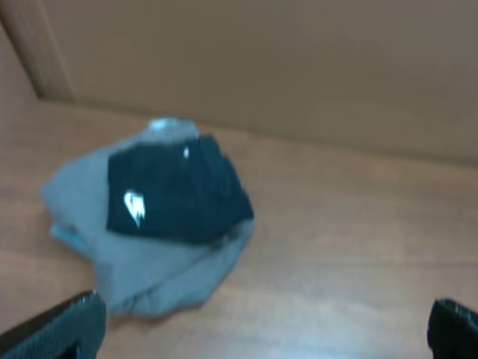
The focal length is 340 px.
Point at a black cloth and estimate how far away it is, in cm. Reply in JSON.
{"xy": [176, 178], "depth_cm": 49.7}
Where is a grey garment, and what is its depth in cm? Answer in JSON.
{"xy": [159, 275], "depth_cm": 45.6}
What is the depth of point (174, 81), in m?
0.689
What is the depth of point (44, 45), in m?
0.661
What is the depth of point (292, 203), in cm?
66.5
